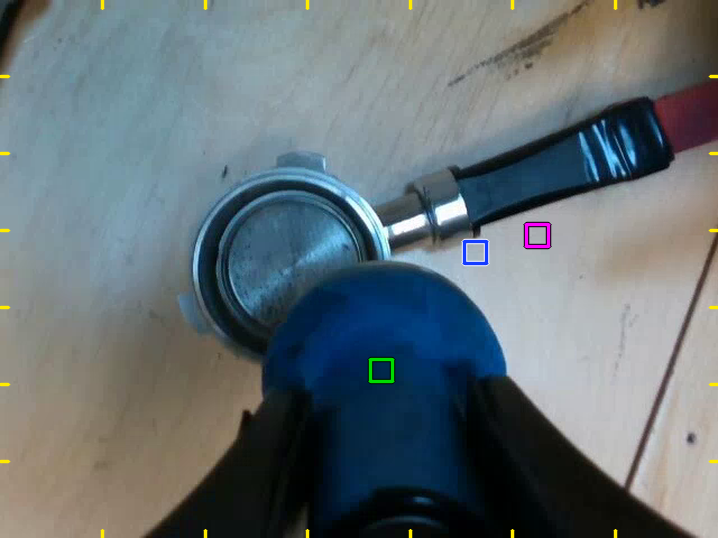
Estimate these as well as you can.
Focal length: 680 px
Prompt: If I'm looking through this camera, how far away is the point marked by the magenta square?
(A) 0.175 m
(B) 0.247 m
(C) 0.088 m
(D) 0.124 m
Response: (B) 0.247 m

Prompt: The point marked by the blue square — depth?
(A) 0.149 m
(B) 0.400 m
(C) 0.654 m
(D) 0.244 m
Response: (D) 0.244 m

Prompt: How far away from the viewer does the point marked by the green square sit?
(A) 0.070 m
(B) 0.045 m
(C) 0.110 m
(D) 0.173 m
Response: (C) 0.110 m

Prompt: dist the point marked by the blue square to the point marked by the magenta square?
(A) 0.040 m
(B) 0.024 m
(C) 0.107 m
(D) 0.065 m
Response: (B) 0.024 m

